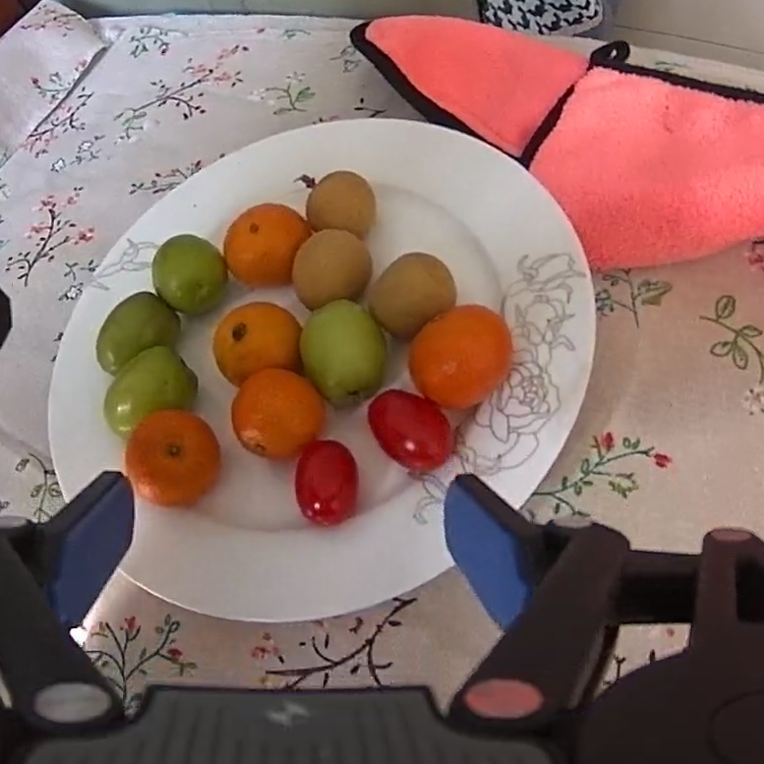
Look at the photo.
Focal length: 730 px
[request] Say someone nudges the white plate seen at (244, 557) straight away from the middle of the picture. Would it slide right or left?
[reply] left
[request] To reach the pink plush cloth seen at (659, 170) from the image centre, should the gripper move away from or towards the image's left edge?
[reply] away from
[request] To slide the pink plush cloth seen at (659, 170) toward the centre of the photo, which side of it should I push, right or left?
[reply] right
